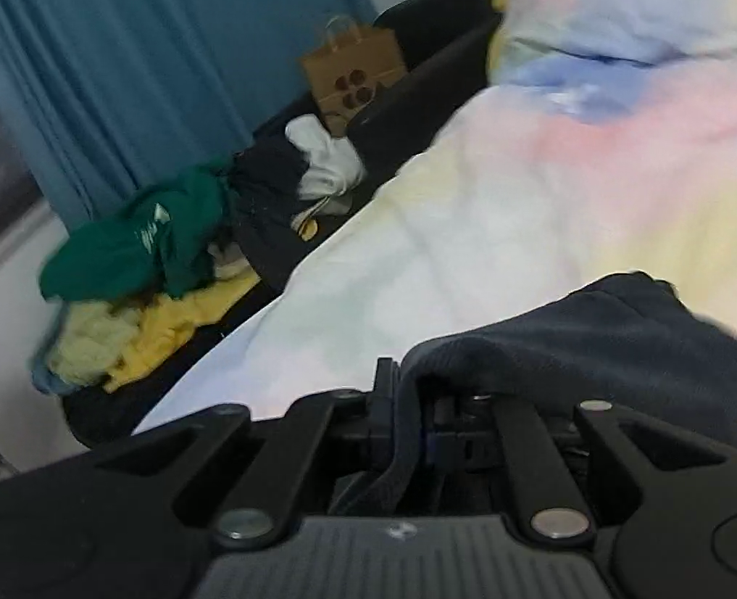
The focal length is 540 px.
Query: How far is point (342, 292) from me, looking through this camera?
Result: 51.4 cm
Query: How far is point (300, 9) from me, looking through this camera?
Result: 179.9 cm
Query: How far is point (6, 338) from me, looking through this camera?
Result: 140.1 cm
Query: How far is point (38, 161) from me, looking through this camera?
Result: 133.5 cm
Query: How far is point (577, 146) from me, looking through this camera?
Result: 52.1 cm
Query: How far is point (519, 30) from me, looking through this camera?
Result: 84.8 cm
